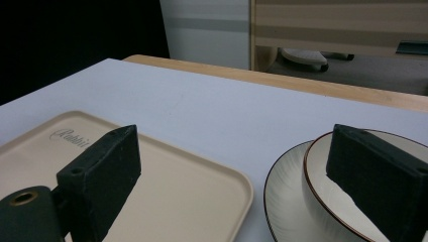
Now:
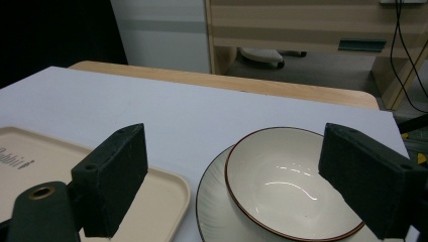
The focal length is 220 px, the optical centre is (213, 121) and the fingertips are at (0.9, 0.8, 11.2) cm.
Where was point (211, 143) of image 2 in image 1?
[269, 141]
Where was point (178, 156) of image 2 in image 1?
[235, 152]
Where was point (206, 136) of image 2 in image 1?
[263, 134]
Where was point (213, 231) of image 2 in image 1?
[283, 233]
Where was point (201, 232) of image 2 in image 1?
[272, 231]
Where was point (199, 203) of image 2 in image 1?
[267, 201]
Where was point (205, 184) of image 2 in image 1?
[271, 182]
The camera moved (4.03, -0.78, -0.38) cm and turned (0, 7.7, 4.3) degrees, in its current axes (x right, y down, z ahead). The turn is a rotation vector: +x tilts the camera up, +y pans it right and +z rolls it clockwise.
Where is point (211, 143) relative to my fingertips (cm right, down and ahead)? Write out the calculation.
In image 1: (269, 141)
Lens distortion: small
Without the rotation = (269, 141) rotated by (0, -7.7, -4.3) degrees = (240, 137)
Shift in x = 240 - 211 = 29 px
Pixels from centre = 240 - 213 = 27 px
Depth = (focal length * move right - pixels from centre * move ahead) / shift = (220 * 4.03 - 27 * (-0.38)) / 29 = (886.6 - (-10.26)) / 29 = 896.86 / 29 = 30.9 cm
Right of the camera = (x - centre x) * depth / focal length = (211 - 213) * 30.9 / 220 = -0.3 cm
Down from the camera = (y - centre y) * depth / focal length = (143 - 121) * 30.9 / 220 = 3.1 cm
Offset = (right, down, depth) - fingertips = (-0.3, 3.1, 30.9) - (0.9, 0.8, 11.2) = (-1.2, 2.3, 19.7) cm
Between the fingers? no
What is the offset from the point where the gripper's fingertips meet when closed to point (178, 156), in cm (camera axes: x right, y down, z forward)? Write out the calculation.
In image 1: (235, 152)
Lens distortion: small
Without the rotation = (235, 152) rotated by (0, -7.7, -4.3) degrees = (208, 151)
Shift in x = 208 - 178 = 30 px
Pixels from centre = 208 - 213 = -5 px
Depth = (focal length * move right - pixels from centre * move ahead) / shift = (220 * 4.03 - (-5) * (-0.38)) / 30 = (886.6 - 1.9) / 30 = 884.7 / 30 = 29.5 cm
Right of the camera = (x - centre x) * depth / focal length = (178 - 213) * 29.5 / 220 = -4.7 cm
Down from the camera = (y - centre y) * depth / focal length = (156 - 121) * 29.5 / 220 = 4.7 cm
Offset = (right, down, depth) - fingertips = (-4.7, 4.7, 29.5) - (0.9, 0.8, 11.2) = (-5.6, 3.9, 18.3) cm
Between the fingers? no
